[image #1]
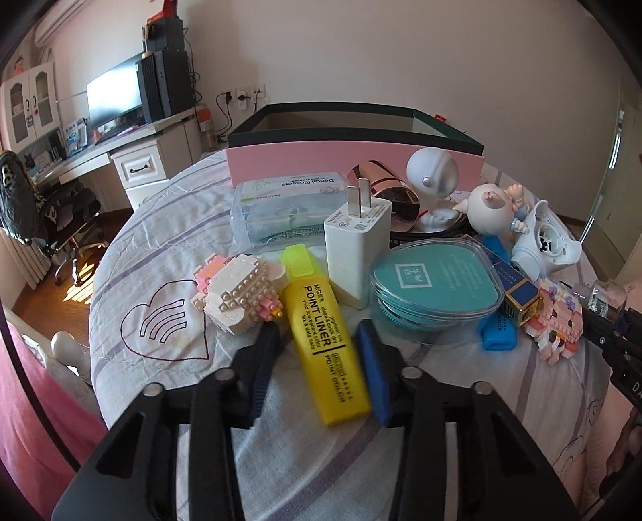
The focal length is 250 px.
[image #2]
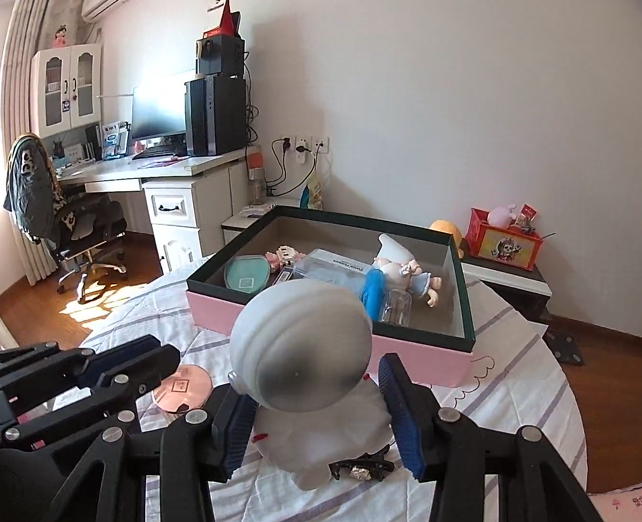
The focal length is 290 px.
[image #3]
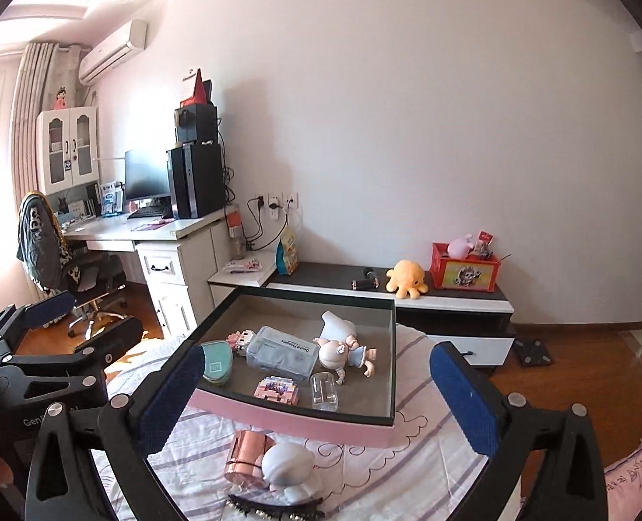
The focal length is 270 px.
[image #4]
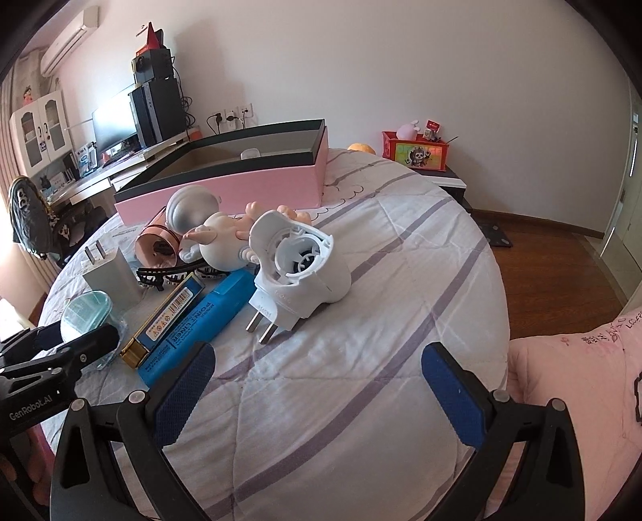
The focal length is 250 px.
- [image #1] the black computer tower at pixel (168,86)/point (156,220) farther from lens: The black computer tower at pixel (168,86)
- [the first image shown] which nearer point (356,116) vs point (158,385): Point (158,385)
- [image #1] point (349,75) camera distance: 106.0cm
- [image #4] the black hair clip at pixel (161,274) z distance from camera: 17.2cm
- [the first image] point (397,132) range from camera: 21.0cm
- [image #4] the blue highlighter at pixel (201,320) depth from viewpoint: 13.6cm
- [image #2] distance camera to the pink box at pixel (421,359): 23.4cm
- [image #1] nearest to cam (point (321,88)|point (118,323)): Point (118,323)
